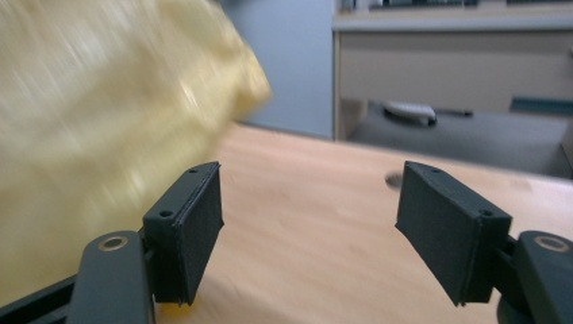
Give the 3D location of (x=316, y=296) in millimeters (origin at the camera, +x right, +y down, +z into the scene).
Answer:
(29, 128, 278)

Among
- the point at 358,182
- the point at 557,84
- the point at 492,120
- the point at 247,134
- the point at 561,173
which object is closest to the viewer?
the point at 358,182

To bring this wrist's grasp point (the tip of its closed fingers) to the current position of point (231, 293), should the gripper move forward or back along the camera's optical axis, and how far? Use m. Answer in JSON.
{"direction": "forward", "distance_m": 0.175}

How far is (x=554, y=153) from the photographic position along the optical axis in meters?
1.51

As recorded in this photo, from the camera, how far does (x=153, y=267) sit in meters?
0.07

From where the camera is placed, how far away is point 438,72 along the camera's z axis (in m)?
1.29

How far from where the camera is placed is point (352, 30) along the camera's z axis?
4.578 feet

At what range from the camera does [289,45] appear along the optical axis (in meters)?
1.57

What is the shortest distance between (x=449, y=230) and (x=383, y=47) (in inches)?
57.38

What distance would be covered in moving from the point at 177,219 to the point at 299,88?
1.66 m

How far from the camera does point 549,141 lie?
161.6 centimetres

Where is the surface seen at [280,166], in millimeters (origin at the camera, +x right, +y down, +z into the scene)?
(-9, 8, 489)

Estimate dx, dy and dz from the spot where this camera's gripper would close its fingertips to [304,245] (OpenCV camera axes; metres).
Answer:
(0.013, 0.088, 0.222)

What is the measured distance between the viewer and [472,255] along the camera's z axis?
0.07m

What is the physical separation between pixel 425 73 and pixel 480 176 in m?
1.05

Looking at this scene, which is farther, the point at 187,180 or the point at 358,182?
the point at 358,182

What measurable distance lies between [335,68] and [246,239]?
133.5 centimetres

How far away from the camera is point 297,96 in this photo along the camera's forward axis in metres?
1.70

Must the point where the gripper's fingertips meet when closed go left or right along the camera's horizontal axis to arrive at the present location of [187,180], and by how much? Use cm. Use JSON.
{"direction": "left", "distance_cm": 3.8}

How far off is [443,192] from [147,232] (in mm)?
76

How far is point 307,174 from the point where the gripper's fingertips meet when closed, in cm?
35.0

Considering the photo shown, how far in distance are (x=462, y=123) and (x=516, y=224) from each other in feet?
5.89

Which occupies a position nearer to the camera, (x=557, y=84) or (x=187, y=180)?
(x=187, y=180)

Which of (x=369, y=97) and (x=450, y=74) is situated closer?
(x=450, y=74)

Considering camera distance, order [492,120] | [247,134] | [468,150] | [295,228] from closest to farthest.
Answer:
[295,228] < [247,134] < [468,150] < [492,120]

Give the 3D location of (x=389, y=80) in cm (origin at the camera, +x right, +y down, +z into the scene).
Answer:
(50.4, -39.5, 142.0)

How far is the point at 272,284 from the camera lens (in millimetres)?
293
